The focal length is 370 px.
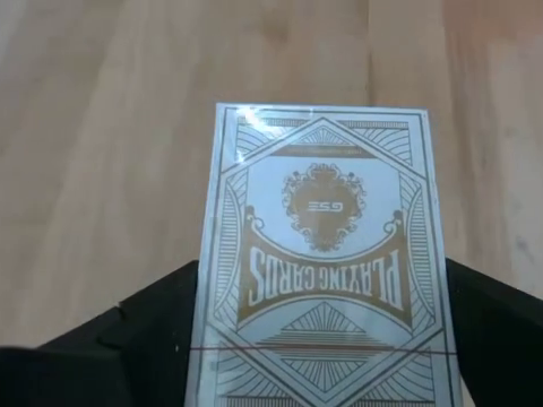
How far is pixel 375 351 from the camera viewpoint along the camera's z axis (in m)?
0.085

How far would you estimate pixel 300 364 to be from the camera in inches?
3.35

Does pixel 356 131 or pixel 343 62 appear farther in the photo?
pixel 343 62

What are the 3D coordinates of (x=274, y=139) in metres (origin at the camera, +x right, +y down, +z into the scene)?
(0.001, -0.019, 0.110)

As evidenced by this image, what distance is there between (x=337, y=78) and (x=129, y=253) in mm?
138

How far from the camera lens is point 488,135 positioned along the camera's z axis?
192 mm

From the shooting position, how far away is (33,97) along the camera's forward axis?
18.3cm

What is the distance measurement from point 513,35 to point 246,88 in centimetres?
17.2

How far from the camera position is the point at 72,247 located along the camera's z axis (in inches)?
6.17

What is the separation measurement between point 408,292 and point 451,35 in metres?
0.192

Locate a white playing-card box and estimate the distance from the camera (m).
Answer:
(322, 254), 0.096 m

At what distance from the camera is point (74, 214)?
0.532ft

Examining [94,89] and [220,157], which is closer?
[220,157]

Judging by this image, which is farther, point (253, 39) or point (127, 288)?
point (253, 39)

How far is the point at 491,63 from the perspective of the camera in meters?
0.212

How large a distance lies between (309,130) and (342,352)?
6.3 centimetres

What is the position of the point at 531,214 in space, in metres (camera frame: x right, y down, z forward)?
(0.129, 0.005, 0.176)

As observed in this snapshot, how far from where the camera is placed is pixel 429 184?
0.333 ft
